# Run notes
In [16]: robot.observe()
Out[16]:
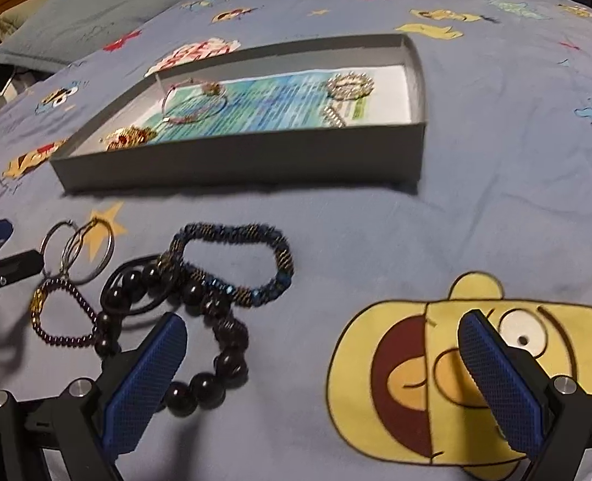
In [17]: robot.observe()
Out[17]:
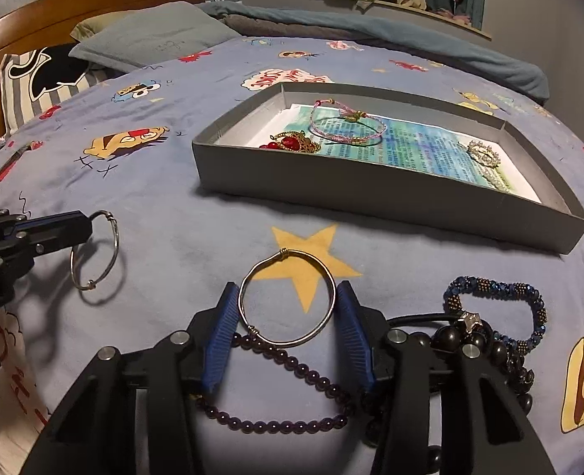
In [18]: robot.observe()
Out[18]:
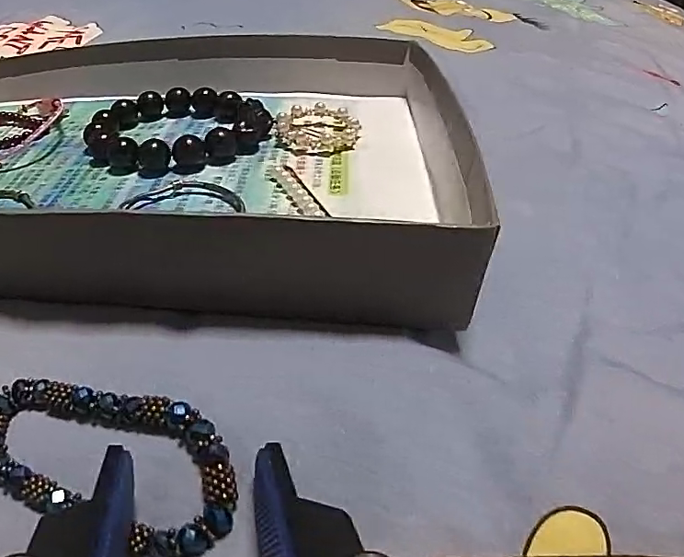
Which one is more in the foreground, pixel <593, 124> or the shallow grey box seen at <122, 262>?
The shallow grey box seen at <122, 262>
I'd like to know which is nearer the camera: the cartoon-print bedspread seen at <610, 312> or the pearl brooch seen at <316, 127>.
The cartoon-print bedspread
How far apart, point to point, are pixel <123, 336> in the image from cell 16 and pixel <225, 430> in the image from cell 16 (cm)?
About 7.9 centimetres
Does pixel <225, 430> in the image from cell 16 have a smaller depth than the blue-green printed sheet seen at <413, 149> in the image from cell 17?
Yes
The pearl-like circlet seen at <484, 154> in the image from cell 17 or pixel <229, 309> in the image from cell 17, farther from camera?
The pearl-like circlet seen at <484, 154> in the image from cell 17
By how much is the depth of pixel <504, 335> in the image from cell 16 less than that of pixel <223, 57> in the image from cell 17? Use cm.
42.9 centimetres
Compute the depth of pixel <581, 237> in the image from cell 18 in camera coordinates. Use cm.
About 22.2 centimetres
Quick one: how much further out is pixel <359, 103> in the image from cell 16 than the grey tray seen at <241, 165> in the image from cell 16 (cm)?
About 5.8 centimetres
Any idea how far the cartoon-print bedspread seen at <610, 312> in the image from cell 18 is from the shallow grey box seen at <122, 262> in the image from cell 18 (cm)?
About 16.4 centimetres
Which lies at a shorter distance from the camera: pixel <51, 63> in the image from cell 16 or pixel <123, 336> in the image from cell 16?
Pixel <123, 336> in the image from cell 16
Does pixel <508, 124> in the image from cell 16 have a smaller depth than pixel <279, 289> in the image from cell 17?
No
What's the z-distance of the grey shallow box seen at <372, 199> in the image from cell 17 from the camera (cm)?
About 13.5 centimetres
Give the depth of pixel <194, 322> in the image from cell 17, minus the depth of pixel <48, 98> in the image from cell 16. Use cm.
-43.5 centimetres
